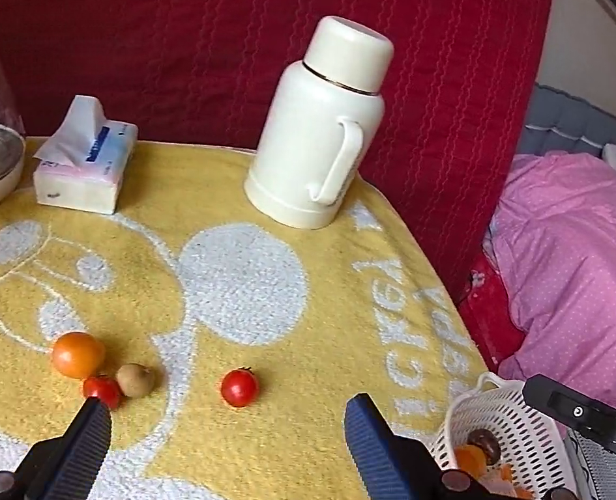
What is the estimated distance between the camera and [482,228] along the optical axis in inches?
50.61

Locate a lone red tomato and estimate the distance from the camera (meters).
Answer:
[239,387], 0.291 meters

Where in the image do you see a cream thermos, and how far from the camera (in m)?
(317,127), 0.411 m

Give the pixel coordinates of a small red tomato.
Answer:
[102,390]

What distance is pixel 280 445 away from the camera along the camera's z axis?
29.0cm

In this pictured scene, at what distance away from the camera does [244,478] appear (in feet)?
0.853

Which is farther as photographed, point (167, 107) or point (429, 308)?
point (167, 107)

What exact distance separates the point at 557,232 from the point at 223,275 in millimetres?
1192

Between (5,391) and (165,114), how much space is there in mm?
748

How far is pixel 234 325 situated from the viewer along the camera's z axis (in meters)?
0.357

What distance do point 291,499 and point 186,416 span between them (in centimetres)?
10.5

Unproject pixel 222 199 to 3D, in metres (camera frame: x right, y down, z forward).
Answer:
(-0.103, -0.063, 0.483)

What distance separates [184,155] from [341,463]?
417 mm

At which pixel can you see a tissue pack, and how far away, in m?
(86,162), 0.370 m

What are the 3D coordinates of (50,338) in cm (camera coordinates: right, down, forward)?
(-20.9, 7.0, 27.3)

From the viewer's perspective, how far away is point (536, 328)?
105.2 cm

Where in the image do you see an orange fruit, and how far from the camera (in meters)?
[78,354], 0.248 meters

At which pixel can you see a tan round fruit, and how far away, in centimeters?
(136, 379), 26.2 centimeters

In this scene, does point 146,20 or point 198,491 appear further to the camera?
point 146,20

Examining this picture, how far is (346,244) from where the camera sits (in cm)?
50.5

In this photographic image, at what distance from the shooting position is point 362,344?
1.308ft

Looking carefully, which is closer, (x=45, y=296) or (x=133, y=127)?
(x=45, y=296)

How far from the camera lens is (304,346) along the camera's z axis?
0.371 meters
